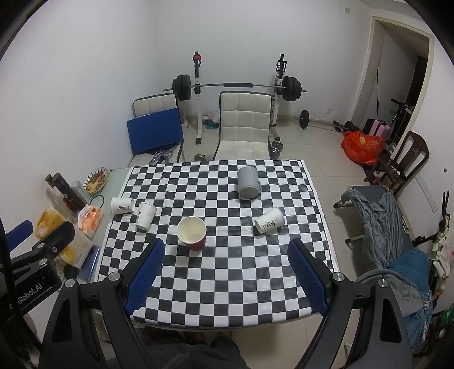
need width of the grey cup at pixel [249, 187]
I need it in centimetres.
8.3 cm

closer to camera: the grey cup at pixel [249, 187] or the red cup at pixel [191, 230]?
The red cup

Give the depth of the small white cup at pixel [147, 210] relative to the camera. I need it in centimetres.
60.9 cm

